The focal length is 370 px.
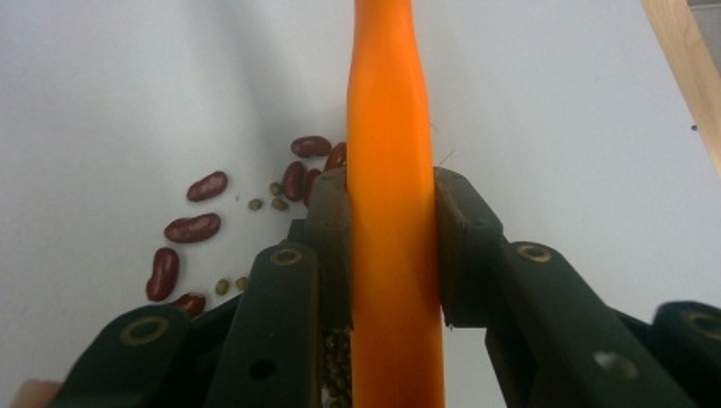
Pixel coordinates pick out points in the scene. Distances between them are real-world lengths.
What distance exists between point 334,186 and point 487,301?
0.143 feet

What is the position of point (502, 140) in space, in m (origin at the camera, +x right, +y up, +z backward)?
(0.072, 0.032, -0.186)

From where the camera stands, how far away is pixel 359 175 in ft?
0.27

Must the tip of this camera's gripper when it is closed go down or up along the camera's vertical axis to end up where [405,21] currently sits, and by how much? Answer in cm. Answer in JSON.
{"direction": "up", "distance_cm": 4.9}

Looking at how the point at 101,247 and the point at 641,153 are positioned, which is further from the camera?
the point at 641,153

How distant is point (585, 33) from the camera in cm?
22.6

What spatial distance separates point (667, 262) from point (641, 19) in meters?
0.17

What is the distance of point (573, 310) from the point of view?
57 mm

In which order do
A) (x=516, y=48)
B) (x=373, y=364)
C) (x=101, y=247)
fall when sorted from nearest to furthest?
(x=373, y=364)
(x=101, y=247)
(x=516, y=48)

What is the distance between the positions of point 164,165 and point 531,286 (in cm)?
12.3

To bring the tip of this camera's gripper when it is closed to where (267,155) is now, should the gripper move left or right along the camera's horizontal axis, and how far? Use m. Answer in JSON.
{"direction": "left", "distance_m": 0.045}

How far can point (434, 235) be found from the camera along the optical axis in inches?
3.32

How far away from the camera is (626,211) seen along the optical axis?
0.21 m

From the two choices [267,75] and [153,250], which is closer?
[153,250]

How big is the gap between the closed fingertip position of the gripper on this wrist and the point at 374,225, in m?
0.03

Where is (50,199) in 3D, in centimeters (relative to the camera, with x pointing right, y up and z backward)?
(-9.9, 0.1, -11.7)

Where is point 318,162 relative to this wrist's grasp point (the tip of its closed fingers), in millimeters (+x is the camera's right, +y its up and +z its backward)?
(-25, 23, -37)

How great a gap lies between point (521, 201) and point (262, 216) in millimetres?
124

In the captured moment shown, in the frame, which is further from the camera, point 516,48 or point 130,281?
point 516,48

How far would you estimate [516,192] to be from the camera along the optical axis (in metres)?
0.18

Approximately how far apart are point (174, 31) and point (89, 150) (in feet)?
0.18

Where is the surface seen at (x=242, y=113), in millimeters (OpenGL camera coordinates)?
(-46, 35, -144)

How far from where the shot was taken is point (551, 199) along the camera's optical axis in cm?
18.9

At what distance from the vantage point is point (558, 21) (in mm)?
219

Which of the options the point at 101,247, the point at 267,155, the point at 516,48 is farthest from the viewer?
the point at 516,48

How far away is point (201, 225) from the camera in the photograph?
5.08 inches
